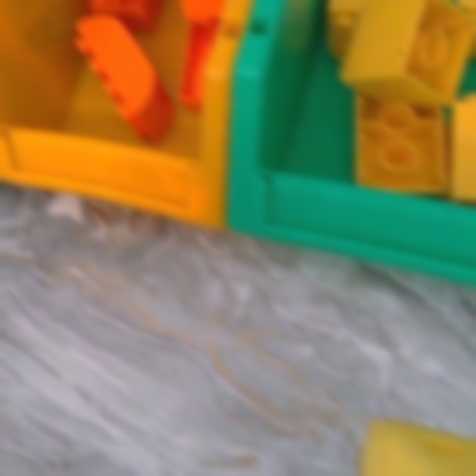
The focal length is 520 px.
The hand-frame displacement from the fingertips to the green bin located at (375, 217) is 7 centimeters to the right, 1 centimeter up and 10 centimeters forward.
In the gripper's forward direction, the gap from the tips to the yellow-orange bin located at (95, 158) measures 15 centimeters.
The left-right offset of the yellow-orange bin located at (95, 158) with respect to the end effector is 3 centimeters to the left.
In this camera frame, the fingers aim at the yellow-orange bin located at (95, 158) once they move up.
